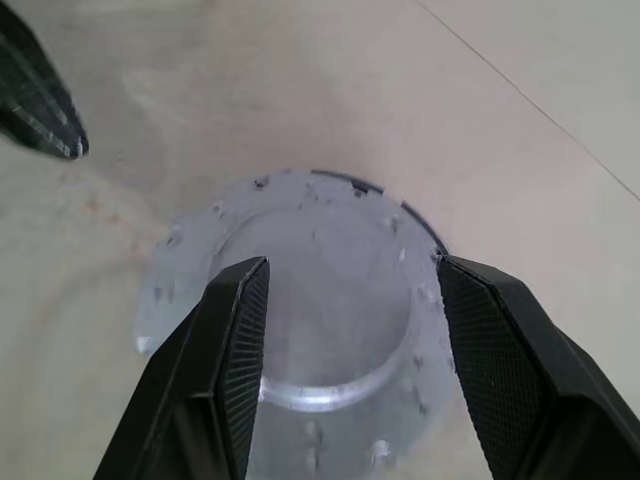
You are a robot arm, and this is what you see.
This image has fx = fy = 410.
The real-world distance between the spot at (459, 350) and the spot at (24, 132) is approximately 0.130 m.
The real-world distance between the spot at (324, 293) and the spot at (73, 385) is approximately 0.078 m.
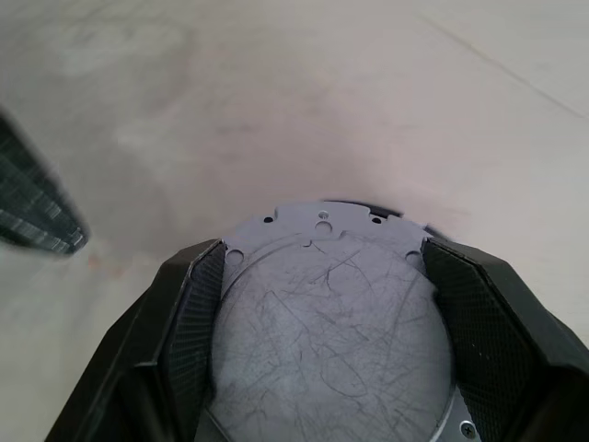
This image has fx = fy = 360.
The real-world distance between the spot at (272, 378) and the spot at (517, 321) is approximately 0.048 m.
The real-world distance between the spot at (375, 427) and the spot at (259, 222) is approximately 0.062 m.
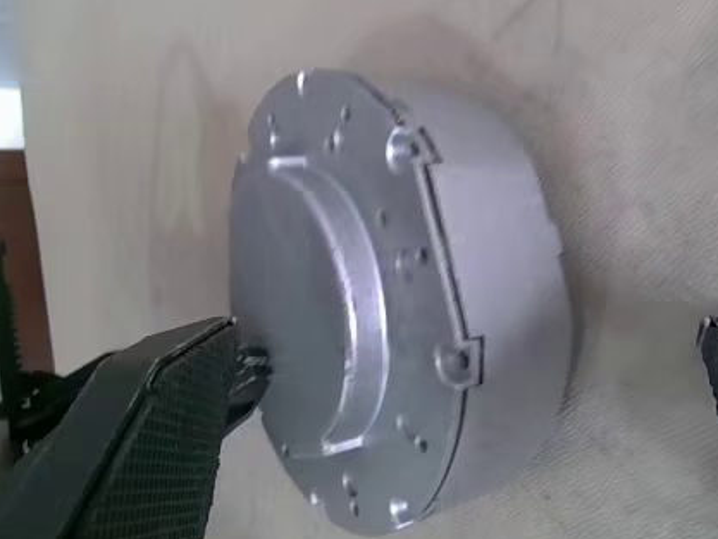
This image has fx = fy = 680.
The real-world distance between the spot at (648, 424) and the spot at (710, 334) is approximately 0.024 m.
The real-world distance between the spot at (429, 498) and the spot at (443, 477) is approximately 0.006 m.
